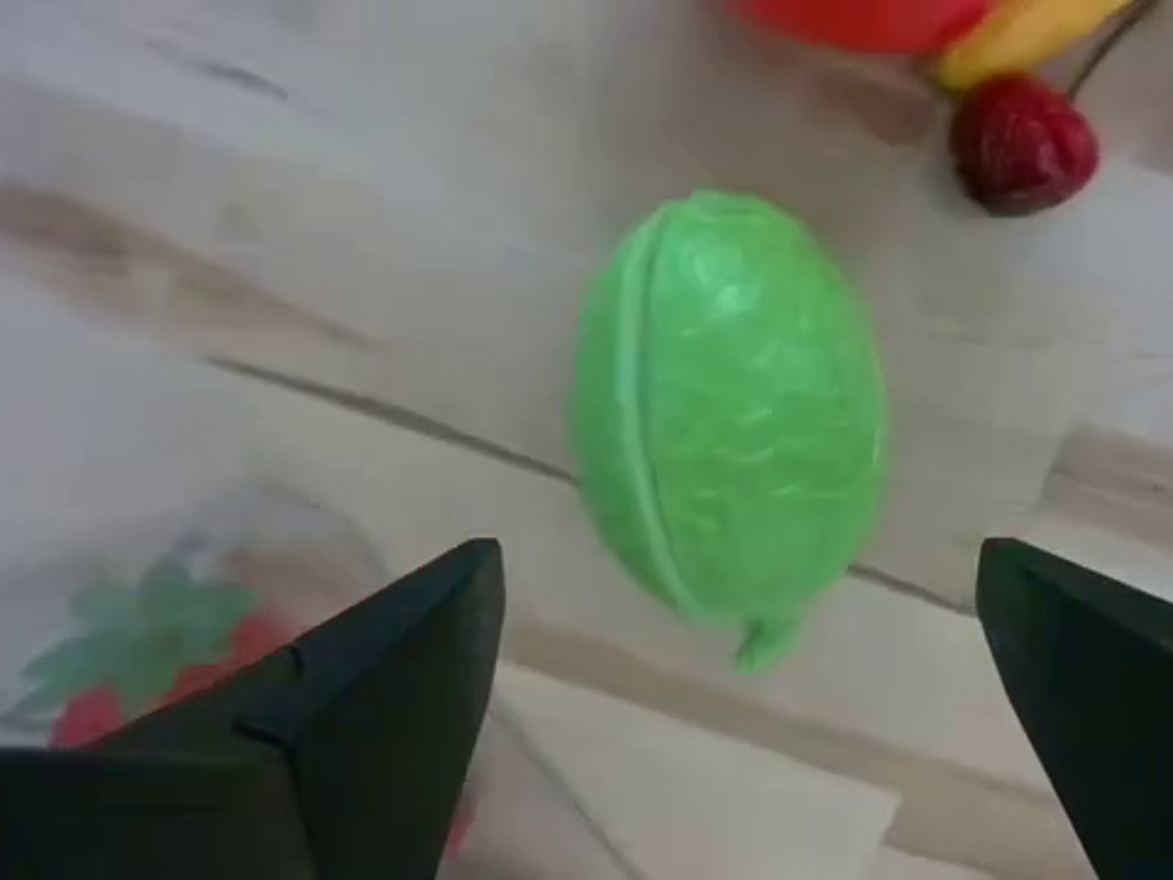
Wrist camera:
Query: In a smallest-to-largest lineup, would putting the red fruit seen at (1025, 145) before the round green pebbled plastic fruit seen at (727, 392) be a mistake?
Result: no
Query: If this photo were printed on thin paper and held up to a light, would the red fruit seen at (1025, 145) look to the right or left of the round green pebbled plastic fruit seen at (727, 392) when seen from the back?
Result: left
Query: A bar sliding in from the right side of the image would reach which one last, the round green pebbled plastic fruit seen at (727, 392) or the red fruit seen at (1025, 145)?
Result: the round green pebbled plastic fruit
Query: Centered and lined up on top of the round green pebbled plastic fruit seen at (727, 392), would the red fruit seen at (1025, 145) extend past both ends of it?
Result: no
